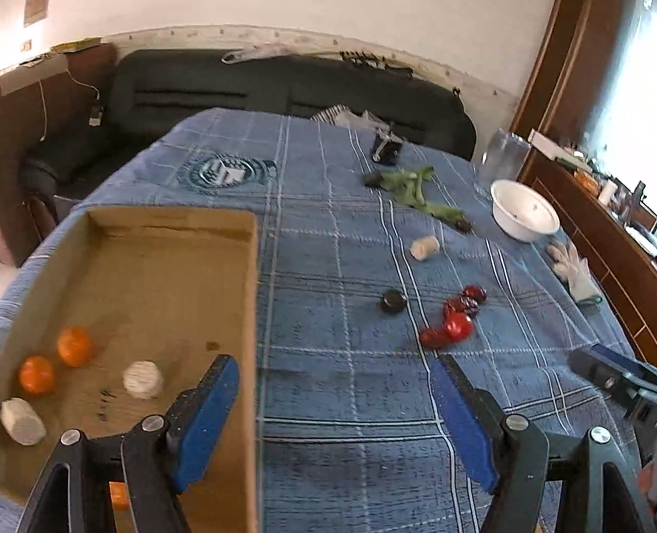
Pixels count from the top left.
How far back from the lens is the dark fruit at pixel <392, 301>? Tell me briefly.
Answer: Close to 0.300 meters.
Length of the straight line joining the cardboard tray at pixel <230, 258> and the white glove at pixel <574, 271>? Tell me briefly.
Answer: Straight line: 0.532 meters.
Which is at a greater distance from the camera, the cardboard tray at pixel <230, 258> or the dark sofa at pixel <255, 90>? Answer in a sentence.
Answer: The dark sofa is deeper.
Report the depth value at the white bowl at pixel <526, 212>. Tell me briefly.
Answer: Close to 0.524 meters.
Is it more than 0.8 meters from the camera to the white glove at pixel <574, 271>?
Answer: no
